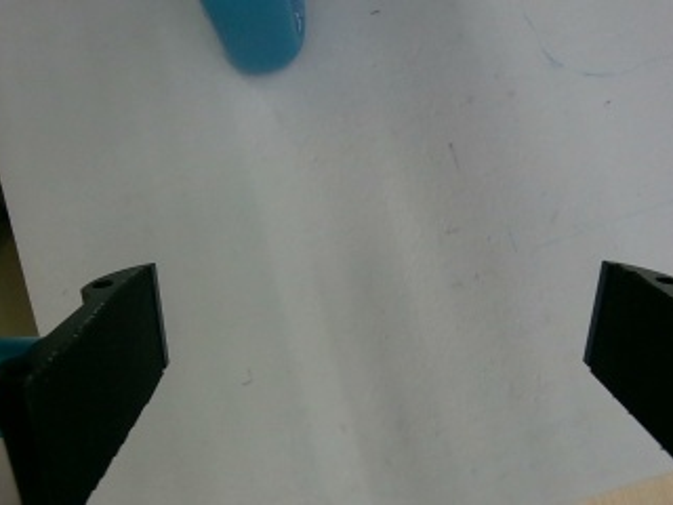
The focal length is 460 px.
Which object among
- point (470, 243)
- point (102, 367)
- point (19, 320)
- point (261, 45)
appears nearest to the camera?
point (102, 367)

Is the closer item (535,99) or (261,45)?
(261,45)

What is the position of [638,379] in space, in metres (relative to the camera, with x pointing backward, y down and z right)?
(-0.085, 0.024, 0.056)

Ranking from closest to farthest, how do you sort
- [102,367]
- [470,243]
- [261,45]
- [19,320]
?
[102,367] < [261,45] < [470,243] < [19,320]

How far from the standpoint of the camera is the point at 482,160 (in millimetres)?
238

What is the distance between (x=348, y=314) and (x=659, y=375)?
0.530 ft

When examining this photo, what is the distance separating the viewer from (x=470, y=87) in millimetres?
242

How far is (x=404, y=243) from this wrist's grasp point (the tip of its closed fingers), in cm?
12.7

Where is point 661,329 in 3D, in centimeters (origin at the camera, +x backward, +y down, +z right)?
(-8.0, 1.3, 5.6)

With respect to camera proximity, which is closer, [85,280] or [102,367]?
[102,367]

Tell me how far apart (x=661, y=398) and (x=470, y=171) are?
0.172m

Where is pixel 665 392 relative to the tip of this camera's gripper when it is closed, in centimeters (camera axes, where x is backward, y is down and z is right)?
(3.4, 1.5, 5.0)

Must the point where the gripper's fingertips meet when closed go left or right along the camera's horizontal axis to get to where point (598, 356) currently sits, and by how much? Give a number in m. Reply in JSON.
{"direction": "right", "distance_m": 0.049}

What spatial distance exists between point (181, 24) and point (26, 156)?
0.113 metres

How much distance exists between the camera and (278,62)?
0.234 m

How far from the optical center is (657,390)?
3.18 inches

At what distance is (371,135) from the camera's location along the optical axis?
0.241 m

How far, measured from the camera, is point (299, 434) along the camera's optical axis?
229 mm

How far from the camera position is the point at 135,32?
25.0cm

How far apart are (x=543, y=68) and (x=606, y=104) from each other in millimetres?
37

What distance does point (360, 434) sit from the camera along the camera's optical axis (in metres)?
0.229

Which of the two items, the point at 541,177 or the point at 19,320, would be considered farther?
the point at 19,320

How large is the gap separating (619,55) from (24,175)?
325 millimetres

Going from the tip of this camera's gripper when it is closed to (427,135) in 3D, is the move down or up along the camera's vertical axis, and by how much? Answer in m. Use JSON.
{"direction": "up", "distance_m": 0.070}

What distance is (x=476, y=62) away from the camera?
243mm

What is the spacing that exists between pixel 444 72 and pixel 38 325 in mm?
254

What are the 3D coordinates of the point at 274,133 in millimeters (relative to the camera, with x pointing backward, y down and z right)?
(-242, -63, -33)
